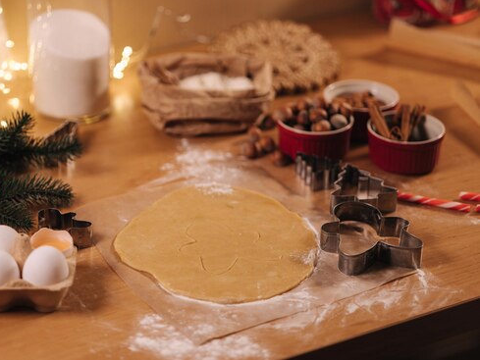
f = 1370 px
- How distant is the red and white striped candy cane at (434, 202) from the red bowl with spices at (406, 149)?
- 0.3 ft
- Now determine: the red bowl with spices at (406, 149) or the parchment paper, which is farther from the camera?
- the red bowl with spices
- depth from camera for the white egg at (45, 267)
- 4.5 ft
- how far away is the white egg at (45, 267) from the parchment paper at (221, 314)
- 0.6 ft
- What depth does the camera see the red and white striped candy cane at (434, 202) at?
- 5.2 ft
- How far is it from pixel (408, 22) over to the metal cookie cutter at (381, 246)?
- 2.1 ft
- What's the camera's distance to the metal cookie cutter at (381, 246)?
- 4.8 ft
